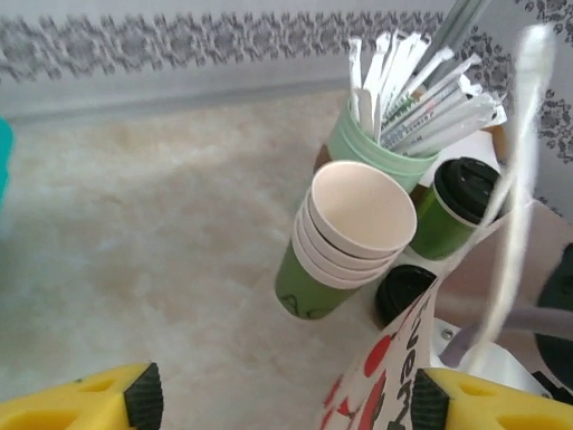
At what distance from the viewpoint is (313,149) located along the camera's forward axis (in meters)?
0.607

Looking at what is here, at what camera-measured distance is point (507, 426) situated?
7.0 cm

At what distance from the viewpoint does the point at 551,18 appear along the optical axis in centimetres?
68.5

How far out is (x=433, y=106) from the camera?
0.438 m

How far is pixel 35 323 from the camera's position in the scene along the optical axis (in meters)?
0.361

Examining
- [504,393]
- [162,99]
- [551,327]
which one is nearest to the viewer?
[504,393]

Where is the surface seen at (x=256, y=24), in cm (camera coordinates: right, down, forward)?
(-4.0, -25.3, 58.7)

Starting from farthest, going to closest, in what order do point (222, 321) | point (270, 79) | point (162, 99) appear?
1. point (270, 79)
2. point (162, 99)
3. point (222, 321)

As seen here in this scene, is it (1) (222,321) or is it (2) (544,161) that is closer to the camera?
(1) (222,321)

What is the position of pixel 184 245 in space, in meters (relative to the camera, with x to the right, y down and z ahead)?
(-0.104, 0.031, 0.451)

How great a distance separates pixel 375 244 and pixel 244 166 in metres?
0.223

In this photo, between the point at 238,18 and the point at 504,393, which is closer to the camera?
the point at 504,393

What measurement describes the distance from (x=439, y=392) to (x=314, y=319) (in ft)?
1.214

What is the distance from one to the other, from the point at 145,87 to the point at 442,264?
434 mm

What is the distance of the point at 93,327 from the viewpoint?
373 millimetres

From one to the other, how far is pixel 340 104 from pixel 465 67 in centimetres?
28.3

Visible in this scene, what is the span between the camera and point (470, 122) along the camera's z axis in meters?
0.393

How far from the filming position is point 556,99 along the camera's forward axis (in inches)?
27.79

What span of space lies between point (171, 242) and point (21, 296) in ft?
0.461

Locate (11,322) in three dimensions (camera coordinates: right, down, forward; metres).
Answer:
(-0.227, 0.089, 0.356)

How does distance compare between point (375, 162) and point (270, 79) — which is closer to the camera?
point (375, 162)

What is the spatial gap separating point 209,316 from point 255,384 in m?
0.076

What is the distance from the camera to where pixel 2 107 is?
0.485 metres
